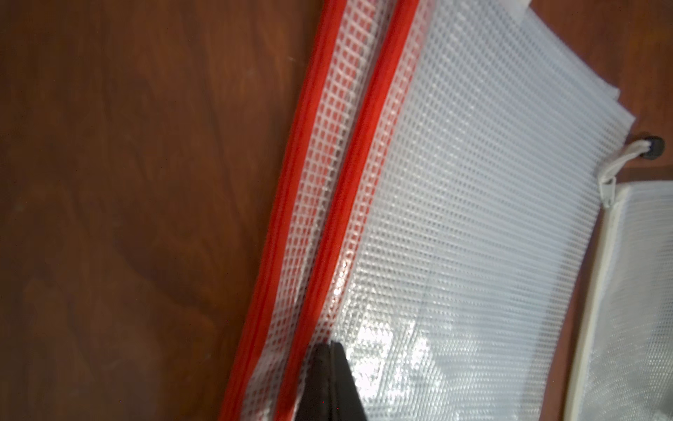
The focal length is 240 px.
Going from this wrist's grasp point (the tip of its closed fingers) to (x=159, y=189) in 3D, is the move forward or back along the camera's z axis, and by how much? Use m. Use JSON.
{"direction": "back", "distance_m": 0.022}

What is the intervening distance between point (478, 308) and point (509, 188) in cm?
5.8

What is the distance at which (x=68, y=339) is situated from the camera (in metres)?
0.07

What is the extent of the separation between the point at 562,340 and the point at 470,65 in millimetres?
175

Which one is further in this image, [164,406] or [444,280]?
[444,280]

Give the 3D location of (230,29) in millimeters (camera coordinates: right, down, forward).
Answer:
(-32, -53, 74)

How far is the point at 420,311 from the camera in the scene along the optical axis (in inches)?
4.23

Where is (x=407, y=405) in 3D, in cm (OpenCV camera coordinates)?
(3.6, 8.7, 11.3)

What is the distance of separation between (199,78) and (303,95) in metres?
0.03

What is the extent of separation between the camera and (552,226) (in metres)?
0.13

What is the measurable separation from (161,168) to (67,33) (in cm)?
3.7

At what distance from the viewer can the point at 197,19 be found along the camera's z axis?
71 millimetres

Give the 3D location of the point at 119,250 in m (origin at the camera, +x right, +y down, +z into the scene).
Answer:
(-0.065, 0.011, 0.072)

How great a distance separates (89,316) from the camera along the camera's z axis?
0.07 metres

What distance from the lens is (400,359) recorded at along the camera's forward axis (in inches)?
4.23

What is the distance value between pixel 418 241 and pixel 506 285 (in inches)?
2.54

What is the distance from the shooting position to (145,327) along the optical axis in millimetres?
76

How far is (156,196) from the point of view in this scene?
0.239 ft

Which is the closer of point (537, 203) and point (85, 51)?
point (85, 51)

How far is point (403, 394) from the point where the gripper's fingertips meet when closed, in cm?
4.8

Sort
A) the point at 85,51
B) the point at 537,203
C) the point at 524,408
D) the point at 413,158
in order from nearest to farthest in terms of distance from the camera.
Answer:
the point at 85,51
the point at 413,158
the point at 537,203
the point at 524,408

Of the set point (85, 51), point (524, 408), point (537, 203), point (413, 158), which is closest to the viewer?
point (85, 51)

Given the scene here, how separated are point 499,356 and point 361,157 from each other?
0.432 ft

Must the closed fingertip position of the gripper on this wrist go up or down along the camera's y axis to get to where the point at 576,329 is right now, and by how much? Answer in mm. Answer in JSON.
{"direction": "down", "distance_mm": 25}

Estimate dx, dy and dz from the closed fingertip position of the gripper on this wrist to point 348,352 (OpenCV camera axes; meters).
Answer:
(0.006, 0.005, 0.004)

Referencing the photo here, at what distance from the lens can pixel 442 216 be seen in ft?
0.34

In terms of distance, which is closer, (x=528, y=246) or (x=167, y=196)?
(x=167, y=196)
